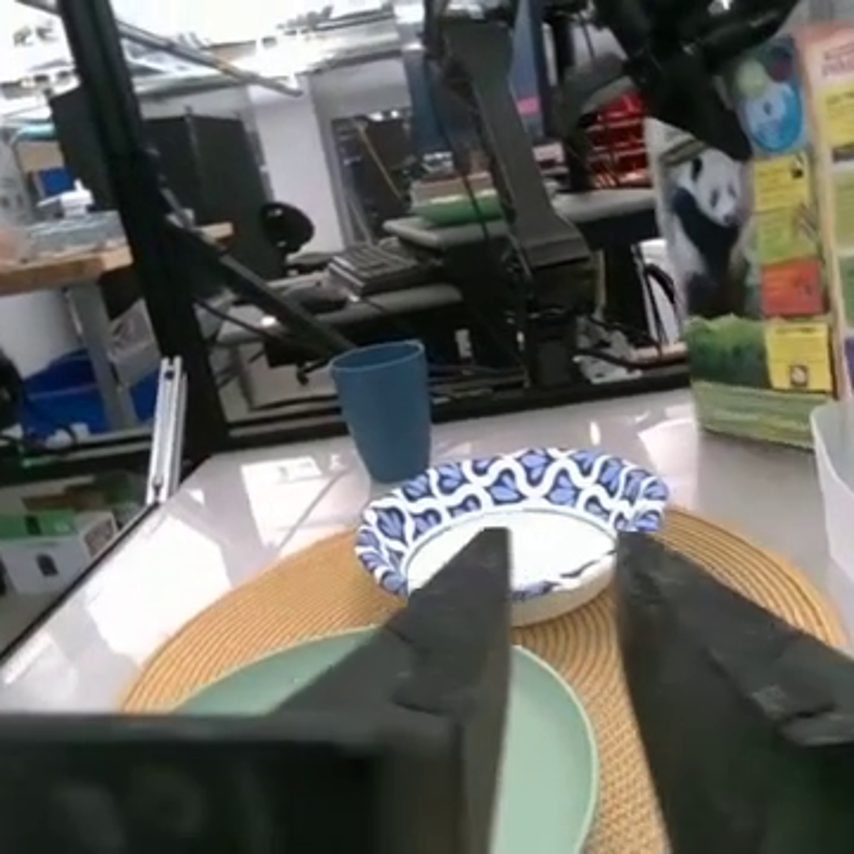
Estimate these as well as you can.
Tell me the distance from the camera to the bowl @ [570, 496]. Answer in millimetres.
499
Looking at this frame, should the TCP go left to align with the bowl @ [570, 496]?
no
